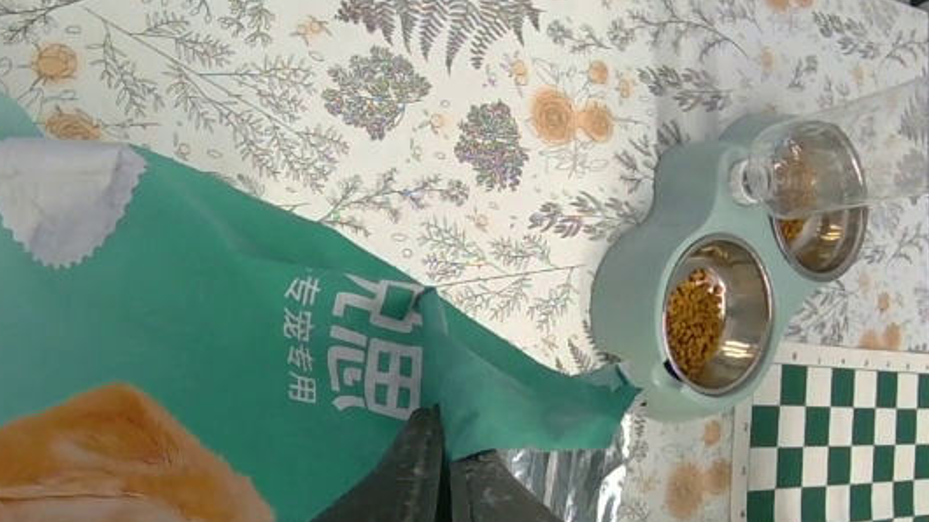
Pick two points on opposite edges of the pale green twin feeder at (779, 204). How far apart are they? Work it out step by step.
Physical size ≈ 25.1 cm
Opposite edges: (619, 358), (905, 84)
Apparent size = √((905 − 619)² + (358 − 84)²) = 396 px
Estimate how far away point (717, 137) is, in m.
0.63
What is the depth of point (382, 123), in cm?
47.8
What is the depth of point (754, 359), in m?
0.58
